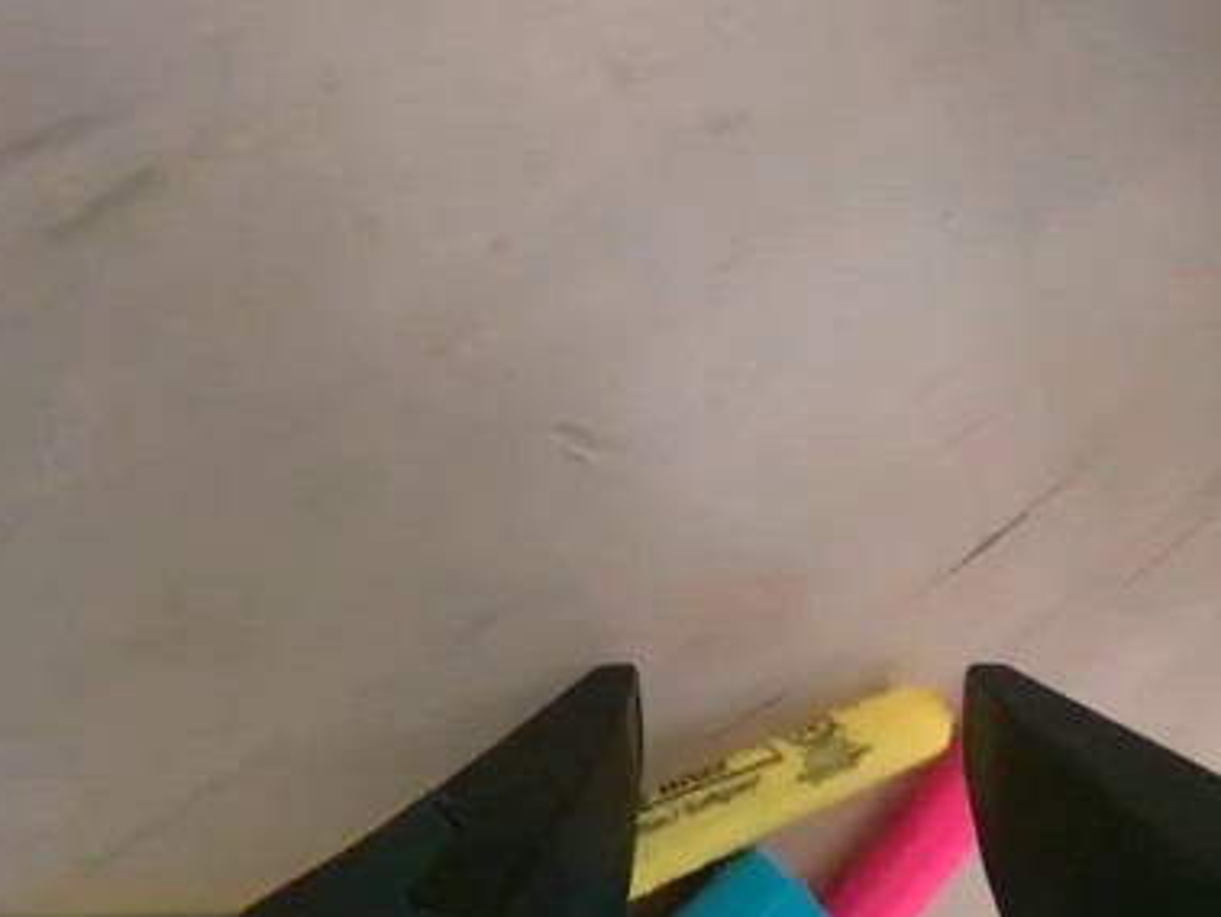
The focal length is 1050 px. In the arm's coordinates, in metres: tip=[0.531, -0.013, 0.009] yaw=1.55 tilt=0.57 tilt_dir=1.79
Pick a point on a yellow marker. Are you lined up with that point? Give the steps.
Yellow marker: at (757, 789)
Spot straight below the gripper: (795, 713)
Gap right in the image ≈ -0.006 m
Gap up in the image ≈ -0.006 m
Image right, in the arm's axes = (cos(yaw), sin(yaw)) = (cos(1.55), sin(1.55)) = (0.021, 1.000)
Image up, in the arm's axes = (-sin(yaw), cos(yaw)) = (-1.000, 0.021)
Move = gap right × image right + gap up × image up = -0.006 × (0.021, 1.000) + (-0.006) × (-1.000, 0.021) = (0.006, -0.006) m
Target = tip + move = (0.531, -0.013) + (0.006, -0.006) = (0.537, -0.019) m
Distance to move = √(0.006² + (-0.006)²) = 0.008 m
Lined up (within 0.02 m)? 0.008 < 0.02, so yes
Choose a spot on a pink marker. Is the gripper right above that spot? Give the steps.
Pink marker: at (922, 847)
Spot straight below the gripper: (795, 713)
Gap right in the image ≈ 0.018 m
Gap up in the image ≈ -0.021 m
Image right, in the arm's axes = (cos(yaw), sin(yaw)) = (cos(1.55), sin(1.55)) = (0.021, 1.000)
Image up, in the arm's axes = (-sin(yaw), cos(yaw)) = (-1.000, 0.021)
Move = gap right × image right + gap up × image up = 0.018 × (0.021, 1.000) + (-0.021) × (-1.000, 0.021) = (0.021, 0.018) m
Target = tip + move = (0.531, -0.013) + (0.021, 0.018) = (0.552, 0.005) m
Distance to move = √(0.021² + 0.018²) = 0.028 m
Lined up (within 0.02 m)? 0.028 ≥ 0.02, so no
